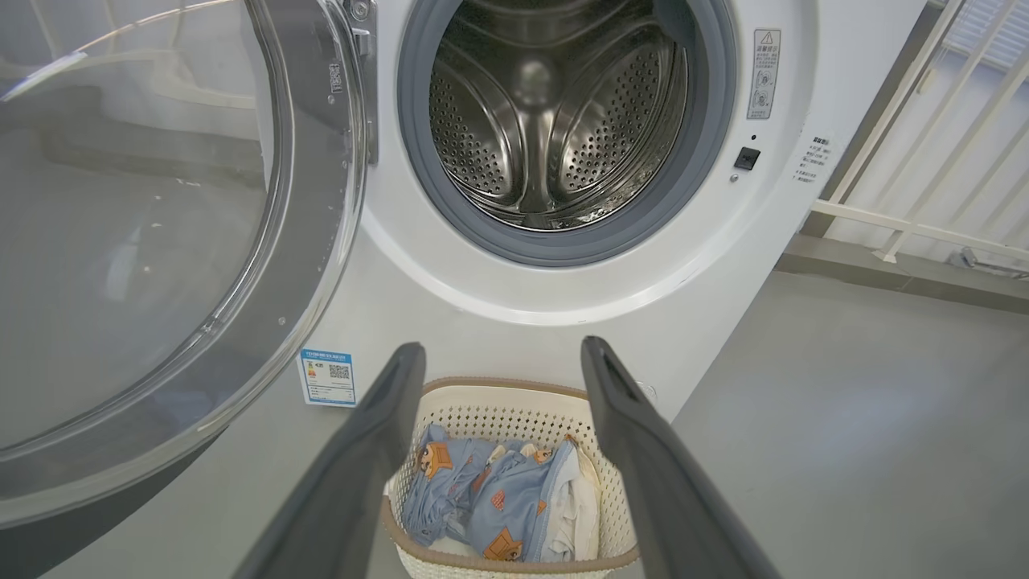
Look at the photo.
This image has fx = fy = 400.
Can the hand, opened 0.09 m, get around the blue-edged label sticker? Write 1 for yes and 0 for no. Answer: 1
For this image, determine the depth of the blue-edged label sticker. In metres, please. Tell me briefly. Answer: Close to 0.514 m.
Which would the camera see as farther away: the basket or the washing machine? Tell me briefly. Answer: The washing machine lies farther out.
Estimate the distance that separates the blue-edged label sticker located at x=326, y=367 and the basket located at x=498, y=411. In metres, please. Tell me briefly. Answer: 0.233 m
